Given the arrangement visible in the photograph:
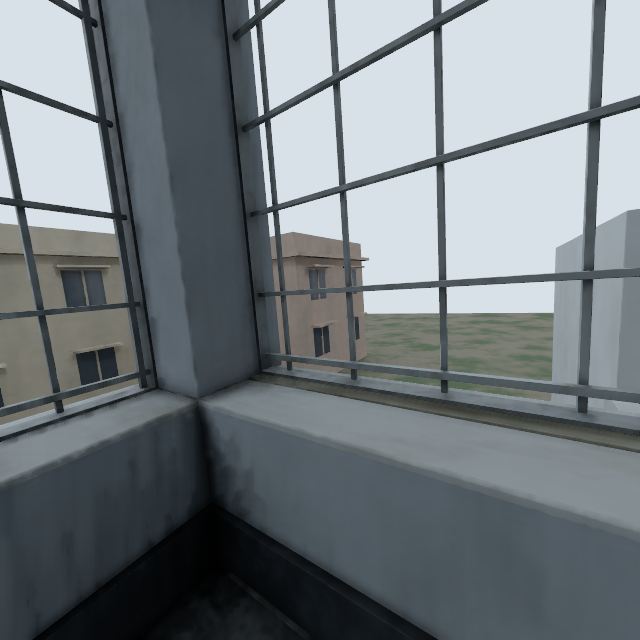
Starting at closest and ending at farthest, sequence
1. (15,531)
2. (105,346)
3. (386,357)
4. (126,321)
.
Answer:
1. (15,531)
2. (105,346)
3. (126,321)
4. (386,357)

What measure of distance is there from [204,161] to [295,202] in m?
0.150

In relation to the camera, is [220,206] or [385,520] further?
[220,206]

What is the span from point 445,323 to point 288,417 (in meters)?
0.224

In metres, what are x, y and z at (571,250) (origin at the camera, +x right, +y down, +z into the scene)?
(3.151, -0.871, 3.520)

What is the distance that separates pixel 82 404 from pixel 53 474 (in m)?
0.159

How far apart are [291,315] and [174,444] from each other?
366.25 inches

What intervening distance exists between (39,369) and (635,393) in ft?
36.750

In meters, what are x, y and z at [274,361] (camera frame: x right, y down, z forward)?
(-0.090, 0.082, 0.556)

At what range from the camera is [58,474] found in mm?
292

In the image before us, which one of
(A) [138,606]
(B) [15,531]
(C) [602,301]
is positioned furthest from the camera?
(C) [602,301]

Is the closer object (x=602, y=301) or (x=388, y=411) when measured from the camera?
(x=388, y=411)

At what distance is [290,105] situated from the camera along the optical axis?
0.417m

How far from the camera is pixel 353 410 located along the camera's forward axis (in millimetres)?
349

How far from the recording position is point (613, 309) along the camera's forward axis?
2046 millimetres

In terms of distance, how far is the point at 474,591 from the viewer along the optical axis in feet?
0.753

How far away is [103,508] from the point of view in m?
0.325

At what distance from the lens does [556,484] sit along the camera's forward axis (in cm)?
20.6

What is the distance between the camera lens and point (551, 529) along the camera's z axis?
19.3 cm

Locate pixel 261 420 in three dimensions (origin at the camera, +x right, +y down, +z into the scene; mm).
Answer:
(-72, 124, 348)

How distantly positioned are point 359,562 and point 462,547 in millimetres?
119

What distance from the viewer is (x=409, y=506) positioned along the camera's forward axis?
0.251 m

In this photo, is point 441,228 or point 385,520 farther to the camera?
point 441,228
